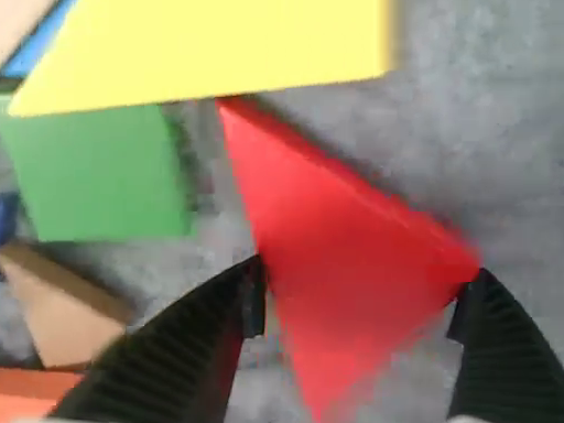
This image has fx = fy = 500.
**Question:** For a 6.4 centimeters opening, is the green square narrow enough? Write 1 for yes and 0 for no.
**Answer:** 1

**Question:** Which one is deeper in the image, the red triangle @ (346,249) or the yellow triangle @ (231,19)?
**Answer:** red triangle

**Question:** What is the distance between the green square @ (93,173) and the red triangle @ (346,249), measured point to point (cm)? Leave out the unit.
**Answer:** 5.7

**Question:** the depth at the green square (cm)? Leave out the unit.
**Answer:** 10.7

